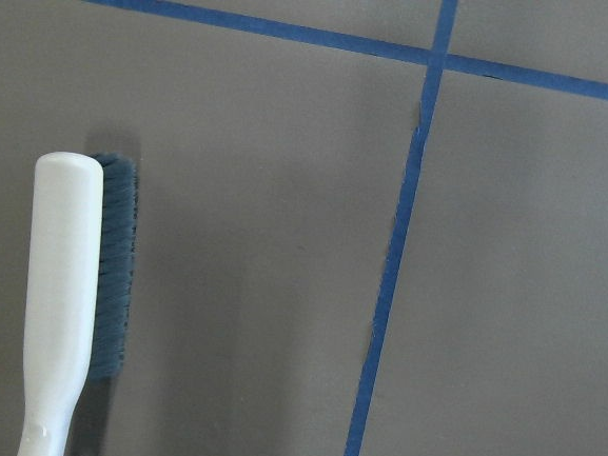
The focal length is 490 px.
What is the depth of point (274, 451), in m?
0.334
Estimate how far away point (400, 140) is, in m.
0.320
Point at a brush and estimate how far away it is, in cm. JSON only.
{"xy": [83, 205], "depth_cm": 28.3}
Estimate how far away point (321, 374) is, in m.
0.330
